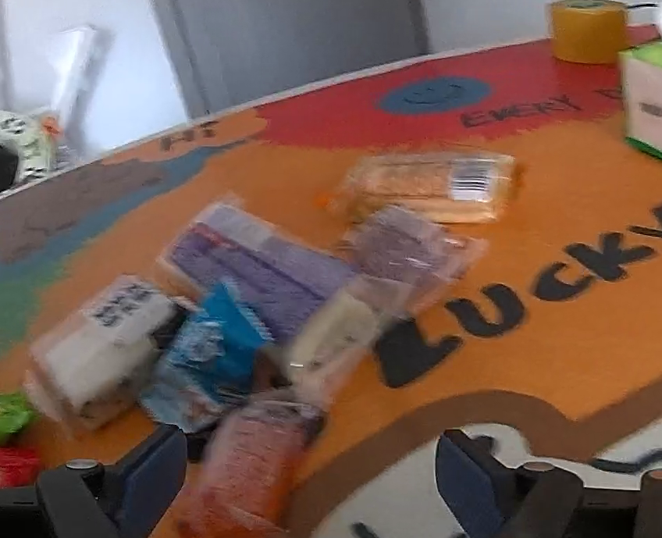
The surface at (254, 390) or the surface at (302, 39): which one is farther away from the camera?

the surface at (302, 39)

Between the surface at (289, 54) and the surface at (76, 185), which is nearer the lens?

the surface at (76, 185)

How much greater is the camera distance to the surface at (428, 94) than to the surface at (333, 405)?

about 0.258 m

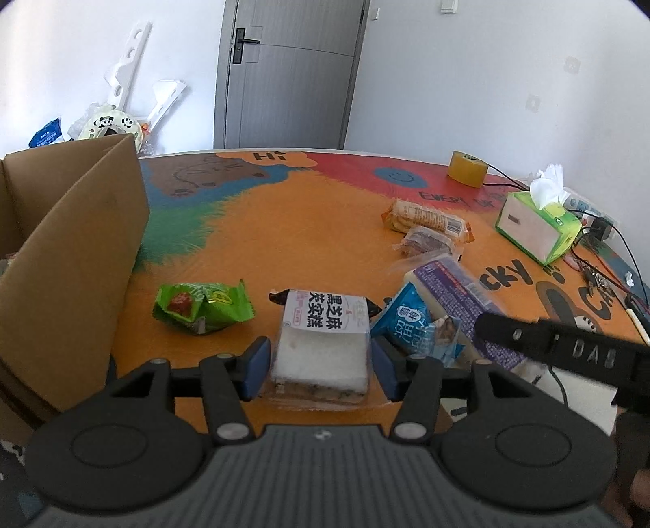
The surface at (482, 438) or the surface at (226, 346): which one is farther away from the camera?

the surface at (226, 346)

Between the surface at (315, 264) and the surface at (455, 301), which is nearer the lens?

the surface at (455, 301)

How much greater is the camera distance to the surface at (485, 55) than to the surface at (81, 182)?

about 0.643 m

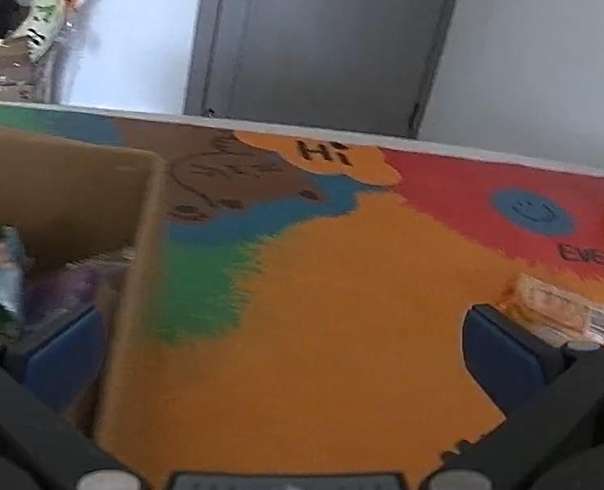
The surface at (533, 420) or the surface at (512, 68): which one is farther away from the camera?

the surface at (512, 68)

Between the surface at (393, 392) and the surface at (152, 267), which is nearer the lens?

the surface at (152, 267)

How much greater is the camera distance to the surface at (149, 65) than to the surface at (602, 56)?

about 0.687 m

